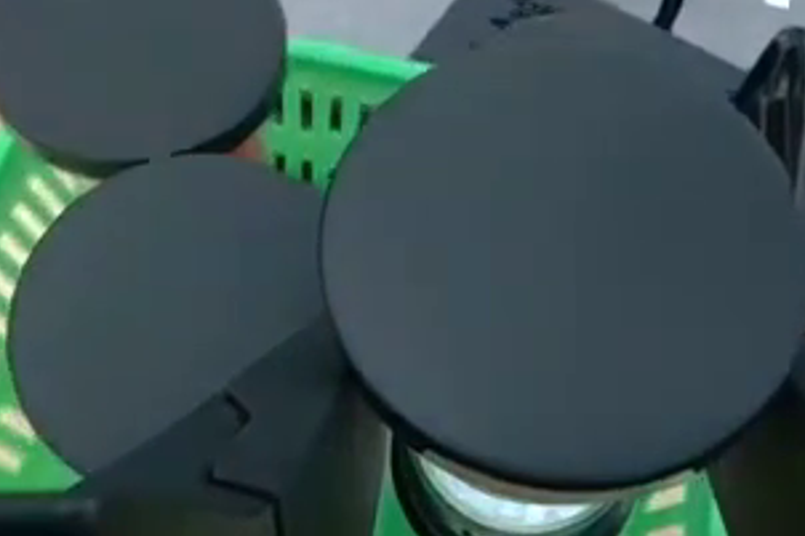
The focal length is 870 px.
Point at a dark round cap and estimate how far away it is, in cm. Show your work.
Position in the image: (166, 286)
Edge pixels: (18, 383), (308, 189)
Span in pixels = √((308 − 18)² + (383 − 189)²) = 349 px
Actual span ≈ 4.5 cm
Distance from the camera = focal length × actual span / span in pixels = 870 × 4.5 / 349 = 11.2 cm
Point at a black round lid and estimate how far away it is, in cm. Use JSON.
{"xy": [137, 30], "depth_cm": 13.4}
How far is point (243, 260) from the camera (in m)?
0.12
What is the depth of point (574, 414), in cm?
7.2
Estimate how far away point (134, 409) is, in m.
0.11
